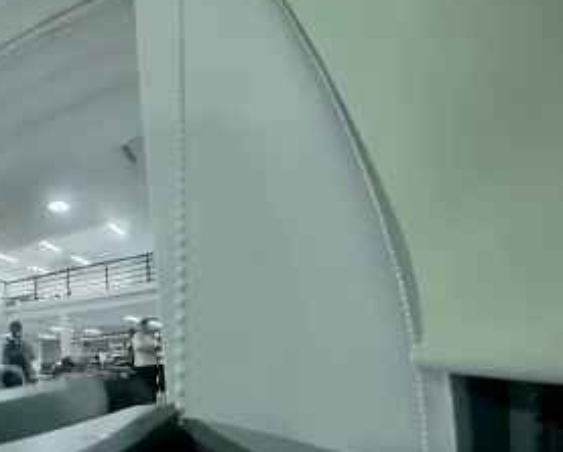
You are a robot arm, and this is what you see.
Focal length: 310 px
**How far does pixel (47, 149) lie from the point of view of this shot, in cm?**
Around 161.3 centimeters.

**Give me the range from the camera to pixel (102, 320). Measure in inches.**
Around 147.3 inches.

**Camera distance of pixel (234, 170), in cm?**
Around 30.7 centimeters.

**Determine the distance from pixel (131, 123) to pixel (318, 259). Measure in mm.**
Around 1851 millimeters.

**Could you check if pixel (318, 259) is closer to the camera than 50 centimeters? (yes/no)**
Yes.

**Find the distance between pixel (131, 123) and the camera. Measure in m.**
Around 1.721 meters.

